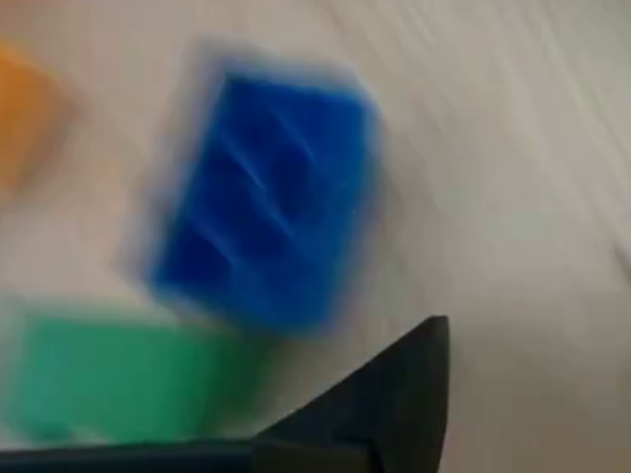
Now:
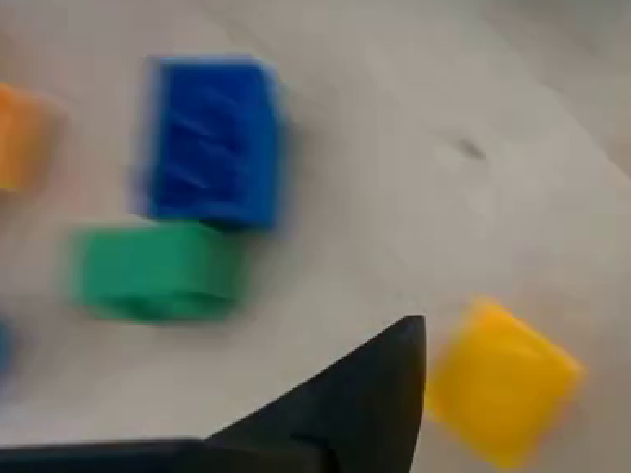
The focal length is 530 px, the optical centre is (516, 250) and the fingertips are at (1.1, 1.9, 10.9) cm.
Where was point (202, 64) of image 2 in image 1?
[283, 81]
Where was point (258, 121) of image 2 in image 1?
[339, 185]
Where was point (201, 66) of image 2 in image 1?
[280, 84]
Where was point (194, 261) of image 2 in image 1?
[187, 392]
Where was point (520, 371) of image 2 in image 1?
out of view
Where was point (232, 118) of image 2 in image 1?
[303, 169]
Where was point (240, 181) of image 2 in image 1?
[290, 267]
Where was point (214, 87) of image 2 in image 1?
[289, 117]
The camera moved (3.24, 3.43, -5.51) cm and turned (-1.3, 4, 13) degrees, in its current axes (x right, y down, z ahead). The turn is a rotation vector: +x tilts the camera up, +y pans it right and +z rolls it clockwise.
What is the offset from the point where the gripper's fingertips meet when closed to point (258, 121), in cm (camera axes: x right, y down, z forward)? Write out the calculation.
In image 1: (339, 185)
Lens distortion: small
Corrected for the turn = (339, 185) rotated by (1.3, -4, -13) degrees = (285, 218)
Shift in y = 218 - 121 = 97 px
Pixels from centre = 218 - 250 = -32 px
Depth = (focal length · move down - pixels from centre · move ahead) / shift = (530 · 3.43 - (-32) · (-5.51)) / 97 = (1817.9 - 176.32) / 97 = 1641.58 / 97 = 16.9 cm
Right of the camera = (x - centre x) · depth / focal length = (258 - 516) · 16.9 / 530 = -8.2 cm
Down from the camera = (y - centre y) · depth / focal length = (121 - 250) · 16.9 / 530 = -4.1 cm
From the fingertips = (right, down, depth) - fingertips = (-8.2, -4.1, 16.9) - (1.1, 1.9, 10.9) = (-9.3, -6.0, 6.0) cm
Between the fingers? no
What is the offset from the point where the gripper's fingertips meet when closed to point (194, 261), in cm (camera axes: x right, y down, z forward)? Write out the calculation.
In image 1: (187, 392)
Lens distortion: small
Corrected for the turn = (187, 392) rotated by (1.3, -4, -13) degrees = (178, 462)
Shift in y = 462 - 261 = 201 px
Pixels from centre = 462 - 250 = 212 px
Depth = (focal length · move down - pixels from centre · move ahead) / shift = (530 · 3.43 - 212 · (-5.51)) / 201 = (1817.9 - (-1168.12)) / 201 = 2986.02 / 201 = 14.9 cm
Right of the camera = (x - centre x) · depth / focal length = (194 - 516) · 14.9 / 530 = -9.1 cm
Down from the camera = (y - centre y) · depth / focal length = (261 - 250) · 14.9 / 530 = 0.3 cm
From the fingertips = (right, down, depth) - fingertips = (-9.1, 0.3, 14.9) - (1.1, 1.9, 10.9) = (-10.2, -1.6, 4.0) cm
Between the fingers? no
